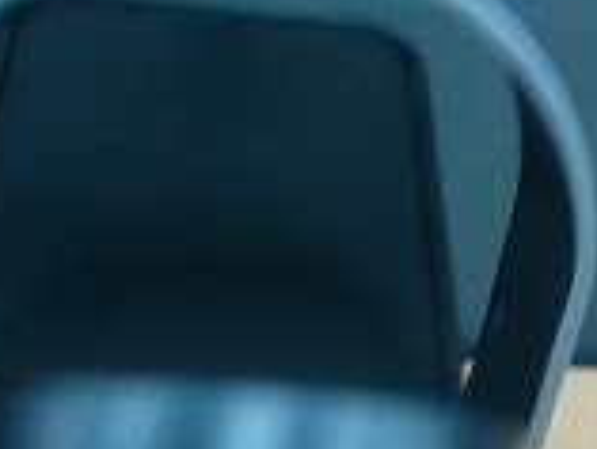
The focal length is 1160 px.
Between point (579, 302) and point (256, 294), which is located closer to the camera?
point (579, 302)

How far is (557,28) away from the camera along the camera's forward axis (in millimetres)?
527

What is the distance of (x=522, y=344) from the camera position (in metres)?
0.210

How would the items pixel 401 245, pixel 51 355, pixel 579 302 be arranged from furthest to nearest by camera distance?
pixel 401 245 > pixel 51 355 > pixel 579 302

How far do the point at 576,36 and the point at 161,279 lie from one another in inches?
12.75

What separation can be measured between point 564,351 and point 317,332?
7.7 centimetres

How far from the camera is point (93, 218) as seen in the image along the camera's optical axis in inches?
10.78

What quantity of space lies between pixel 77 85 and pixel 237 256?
6.7 centimetres

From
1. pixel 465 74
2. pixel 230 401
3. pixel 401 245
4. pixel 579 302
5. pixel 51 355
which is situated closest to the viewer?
pixel 230 401

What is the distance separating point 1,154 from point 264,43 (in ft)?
0.267

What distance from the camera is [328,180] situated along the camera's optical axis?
29.3 centimetres

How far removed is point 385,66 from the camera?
12.75 inches

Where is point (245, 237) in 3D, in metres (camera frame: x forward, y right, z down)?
(0.277, -0.013, 0.003)

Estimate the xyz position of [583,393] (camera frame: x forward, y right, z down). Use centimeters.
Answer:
(64.0, 15.4, 9.1)

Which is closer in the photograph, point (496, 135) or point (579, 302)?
point (579, 302)

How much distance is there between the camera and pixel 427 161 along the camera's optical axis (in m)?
0.303

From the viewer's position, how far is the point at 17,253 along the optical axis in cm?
26.4

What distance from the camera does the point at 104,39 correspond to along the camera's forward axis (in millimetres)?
314

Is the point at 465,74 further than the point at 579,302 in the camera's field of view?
Yes

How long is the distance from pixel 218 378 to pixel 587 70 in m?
0.344

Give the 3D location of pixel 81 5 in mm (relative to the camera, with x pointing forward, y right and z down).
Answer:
(321, -60, -61)

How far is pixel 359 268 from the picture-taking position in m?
0.276

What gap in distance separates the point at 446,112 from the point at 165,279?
313mm
